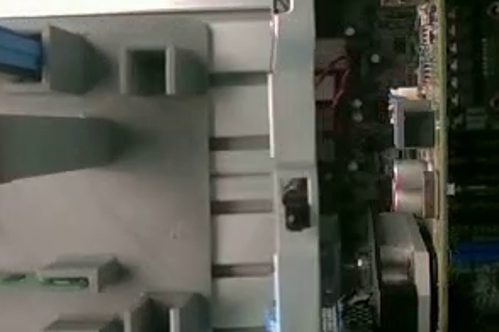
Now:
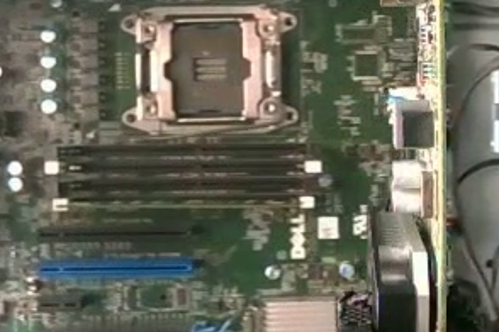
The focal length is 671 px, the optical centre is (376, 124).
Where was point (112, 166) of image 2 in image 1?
[480, 151]
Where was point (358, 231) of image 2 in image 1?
out of view
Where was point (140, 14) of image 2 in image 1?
out of view
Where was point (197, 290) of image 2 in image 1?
out of view
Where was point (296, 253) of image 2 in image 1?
out of view
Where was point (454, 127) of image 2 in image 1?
out of view
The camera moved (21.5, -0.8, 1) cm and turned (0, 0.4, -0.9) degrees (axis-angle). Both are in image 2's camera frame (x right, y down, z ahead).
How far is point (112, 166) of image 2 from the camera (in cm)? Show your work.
Same point in image 1: (480, 151)
Lens distortion: small
Corrected for the turn = (480, 151) rotated by (0, -0.4, 0.9) degrees = (475, 153)
Disparity in x = 475 − 112 = 363 px
Pixels from centre = 475 − 376 = 99 px
Depth = (focal length × move right − pixels from centre × move ahead) / disparity = (671 × 21.5 − 99 × 1) / 363 = (14426.5 − 99) / 363 = 14327.5 / 363 = 39.5 cm
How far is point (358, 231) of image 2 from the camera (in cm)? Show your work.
Same point in image 1: out of view, so can't triangulate
Depth by eye ≈ 39.8 cm
